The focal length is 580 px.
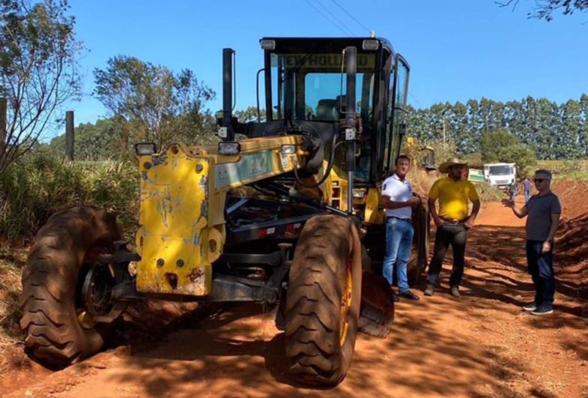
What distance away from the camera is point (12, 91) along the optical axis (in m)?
6.63

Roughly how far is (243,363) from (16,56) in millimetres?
4423

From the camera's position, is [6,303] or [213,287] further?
[6,303]

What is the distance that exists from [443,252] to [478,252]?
4828 mm

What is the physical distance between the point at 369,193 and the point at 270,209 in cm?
200

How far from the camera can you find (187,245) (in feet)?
13.1

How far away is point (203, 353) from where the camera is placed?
495cm

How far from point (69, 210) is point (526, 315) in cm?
518

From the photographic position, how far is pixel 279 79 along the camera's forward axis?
24.0ft

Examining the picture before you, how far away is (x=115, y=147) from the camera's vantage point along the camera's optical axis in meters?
12.5

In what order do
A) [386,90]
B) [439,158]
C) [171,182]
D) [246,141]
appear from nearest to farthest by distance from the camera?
[171,182] → [246,141] → [386,90] → [439,158]

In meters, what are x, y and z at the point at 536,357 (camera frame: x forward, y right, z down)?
(5.41, 2.25, 1.47)

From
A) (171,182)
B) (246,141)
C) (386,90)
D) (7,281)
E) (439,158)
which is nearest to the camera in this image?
(171,182)

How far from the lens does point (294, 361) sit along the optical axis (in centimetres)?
407

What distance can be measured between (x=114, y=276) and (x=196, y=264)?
1072 mm

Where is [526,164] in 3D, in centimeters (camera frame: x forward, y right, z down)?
(5672, 2257, -335)

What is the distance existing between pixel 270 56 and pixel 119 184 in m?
2.88

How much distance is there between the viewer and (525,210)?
731 centimetres

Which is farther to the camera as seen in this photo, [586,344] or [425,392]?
[586,344]

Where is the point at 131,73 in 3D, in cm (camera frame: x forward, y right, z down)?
(1717, -478, -370)

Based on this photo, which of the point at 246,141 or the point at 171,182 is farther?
the point at 246,141

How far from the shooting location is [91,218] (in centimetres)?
488

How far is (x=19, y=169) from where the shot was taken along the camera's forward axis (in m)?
7.34
